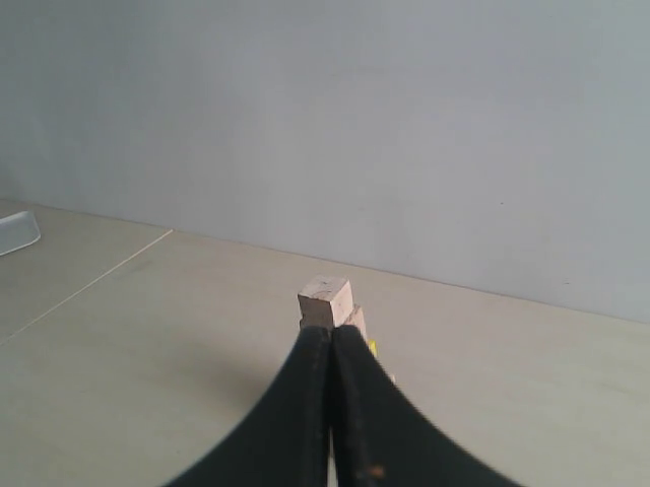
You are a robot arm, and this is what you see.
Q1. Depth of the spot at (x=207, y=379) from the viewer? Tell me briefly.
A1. Approximately 73.2cm.

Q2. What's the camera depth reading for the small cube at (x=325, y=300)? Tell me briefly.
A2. Maybe 49.8cm.

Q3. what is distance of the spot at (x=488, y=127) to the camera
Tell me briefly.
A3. 65.1cm.

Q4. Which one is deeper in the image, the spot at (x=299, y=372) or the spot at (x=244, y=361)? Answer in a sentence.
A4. The spot at (x=244, y=361) sits farther back.

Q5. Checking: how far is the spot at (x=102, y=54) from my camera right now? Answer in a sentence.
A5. It's 92.6cm away.

